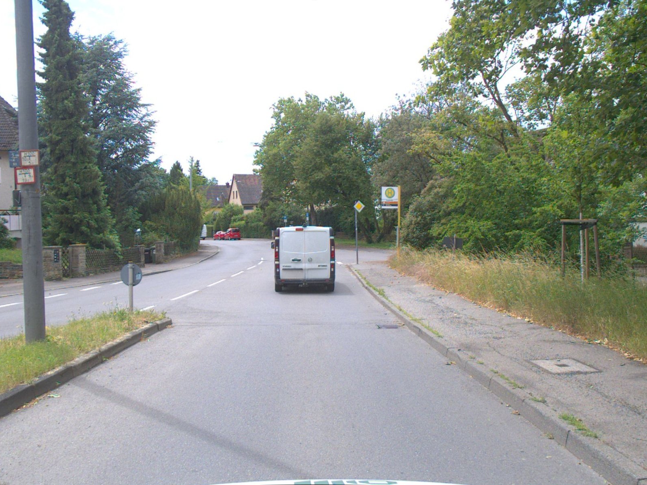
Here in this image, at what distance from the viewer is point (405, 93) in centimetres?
2884

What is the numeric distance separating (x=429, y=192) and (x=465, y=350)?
74.3 feet

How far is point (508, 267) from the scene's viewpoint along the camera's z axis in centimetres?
1498

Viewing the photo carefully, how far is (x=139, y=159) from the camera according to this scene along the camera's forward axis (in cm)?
4556

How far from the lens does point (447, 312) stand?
12.6 m

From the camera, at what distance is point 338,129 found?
56909 mm

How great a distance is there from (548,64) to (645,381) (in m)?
5.03

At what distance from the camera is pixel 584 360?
24.3 feet

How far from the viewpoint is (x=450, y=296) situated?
52.5ft

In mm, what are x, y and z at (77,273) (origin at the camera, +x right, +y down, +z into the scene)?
(-10928, 1296, 28746)

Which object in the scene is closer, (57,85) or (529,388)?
(529,388)

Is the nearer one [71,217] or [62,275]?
[62,275]

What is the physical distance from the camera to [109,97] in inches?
1720

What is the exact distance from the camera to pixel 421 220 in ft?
96.5

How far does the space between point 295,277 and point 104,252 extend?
616 inches

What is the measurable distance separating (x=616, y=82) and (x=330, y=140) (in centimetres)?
4669

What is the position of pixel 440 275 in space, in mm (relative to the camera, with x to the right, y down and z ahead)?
(3401, 918, 19077)

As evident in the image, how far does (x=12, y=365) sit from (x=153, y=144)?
43.3 metres

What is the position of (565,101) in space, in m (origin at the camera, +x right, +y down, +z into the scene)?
(5.16, -2.87, 14.02)

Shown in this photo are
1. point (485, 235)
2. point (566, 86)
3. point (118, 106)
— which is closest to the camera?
point (566, 86)

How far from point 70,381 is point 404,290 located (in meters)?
12.0

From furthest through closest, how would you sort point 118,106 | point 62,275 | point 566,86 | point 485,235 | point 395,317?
point 118,106 > point 62,275 > point 485,235 > point 395,317 > point 566,86

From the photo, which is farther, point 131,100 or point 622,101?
point 131,100
